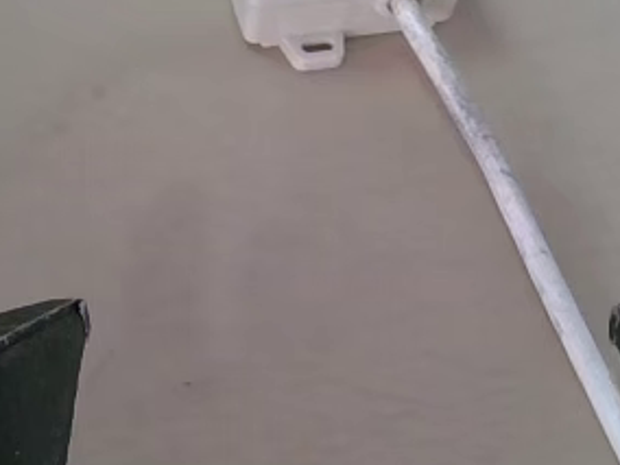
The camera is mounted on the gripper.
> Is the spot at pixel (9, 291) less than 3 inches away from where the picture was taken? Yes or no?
No
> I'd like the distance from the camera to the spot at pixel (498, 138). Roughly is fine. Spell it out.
Nine inches
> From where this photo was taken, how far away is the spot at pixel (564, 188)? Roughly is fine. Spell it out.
Nine inches
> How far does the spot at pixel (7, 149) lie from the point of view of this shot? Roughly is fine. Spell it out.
Eight inches
